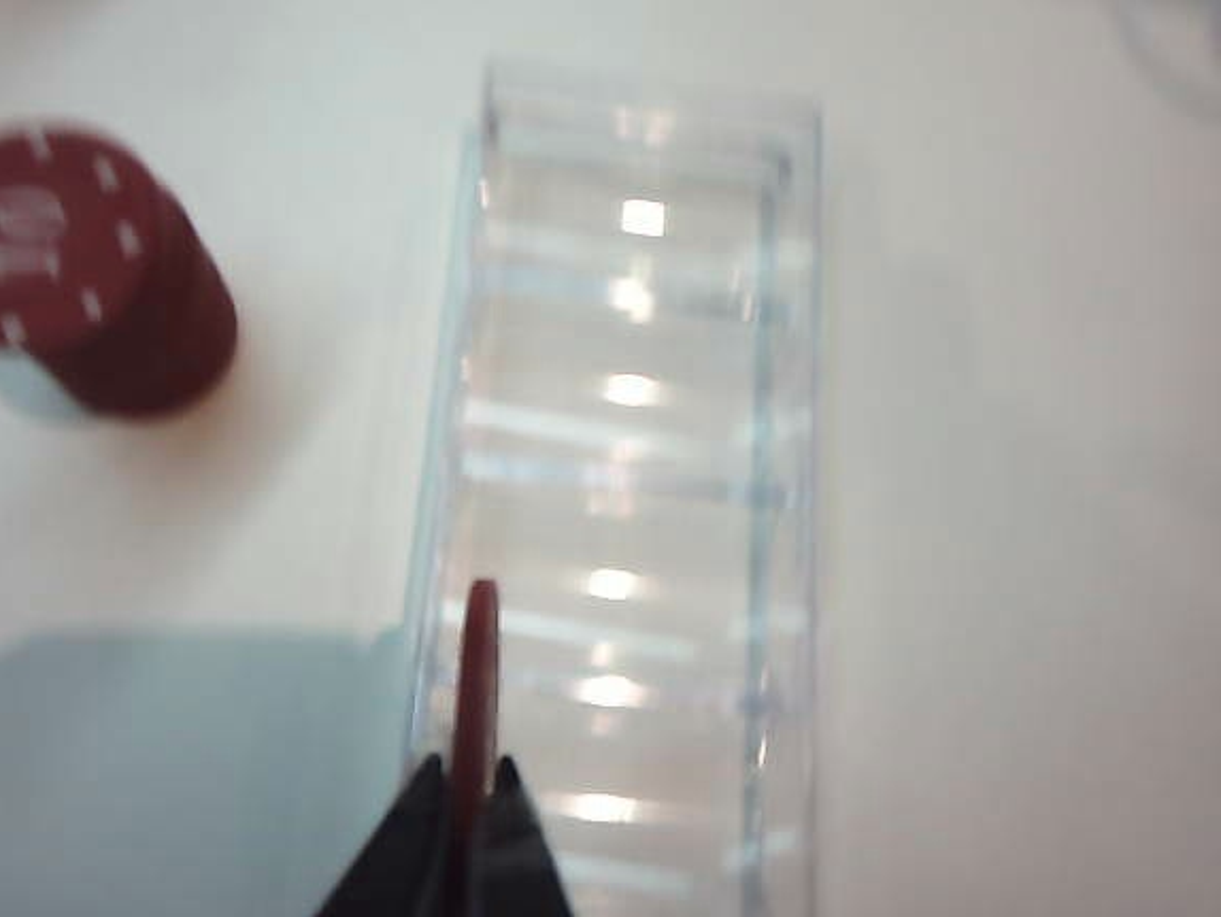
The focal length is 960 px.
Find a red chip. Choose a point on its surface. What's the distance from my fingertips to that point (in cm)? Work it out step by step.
Where the fingertips would meet: pixel (463, 796), depth ≈ 9.5 cm
Red chip: pixel (52, 252), depth ≈ 15.9 cm
Forward = object depth - fingertip depth = 15.9 - 9.5 = 6.4 cm
Right of the fingertips ≈ -7.4 cm
Down from the fingertips ≈ -6.4 cm
Distance = √(forward² + right² + down²) = √(6.4² + (-7.4)² + (-6.4)²) = 11.7 cm
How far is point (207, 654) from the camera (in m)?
0.195
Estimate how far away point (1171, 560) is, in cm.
22.2
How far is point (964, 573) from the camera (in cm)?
21.6
